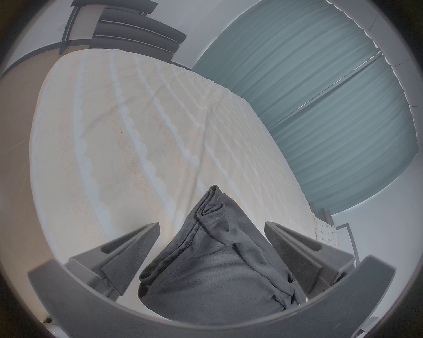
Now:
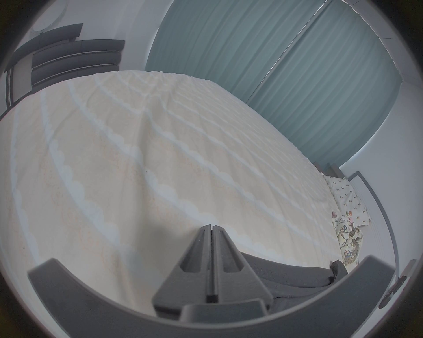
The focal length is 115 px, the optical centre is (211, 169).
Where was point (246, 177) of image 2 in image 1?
[247, 169]
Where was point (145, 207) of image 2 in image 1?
[201, 151]
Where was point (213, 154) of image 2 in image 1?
[234, 148]
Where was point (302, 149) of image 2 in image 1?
[304, 186]
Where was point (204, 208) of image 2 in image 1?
[223, 167]
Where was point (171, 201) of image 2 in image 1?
[211, 156]
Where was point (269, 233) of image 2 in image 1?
[251, 202]
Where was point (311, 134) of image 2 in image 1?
[316, 176]
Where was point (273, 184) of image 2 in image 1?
[263, 184]
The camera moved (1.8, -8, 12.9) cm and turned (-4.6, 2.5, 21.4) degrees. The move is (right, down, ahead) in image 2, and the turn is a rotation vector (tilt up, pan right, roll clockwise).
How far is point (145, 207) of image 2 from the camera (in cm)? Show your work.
In image 1: (201, 151)
Lens distortion: too large to triangulate
Estimated depth ≈ 10.0 cm
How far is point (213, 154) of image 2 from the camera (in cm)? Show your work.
In image 1: (234, 148)
Lens distortion: small
With the camera's turn undone = (234, 148) rotated by (4.6, -2.5, -21.4) degrees = (218, 132)
Disparity in y = 132 - 154 = -22 px
Pixels from centre = 132 - 169 = -37 px
Depth = (focal length · move down - pixels from centre · move ahead) / disparity = (115 · (-8) - (-37) · 12.9) / (-22) = (-920 - (-477.3)) / (-22) = -442.7 / (-22) = 20.1 cm
